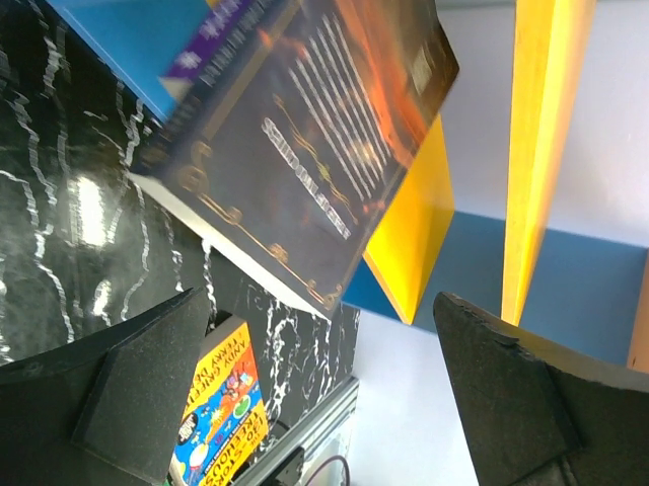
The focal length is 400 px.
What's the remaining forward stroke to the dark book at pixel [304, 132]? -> about 2.8in
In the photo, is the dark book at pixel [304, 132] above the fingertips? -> yes
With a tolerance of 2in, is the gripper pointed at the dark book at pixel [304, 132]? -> yes
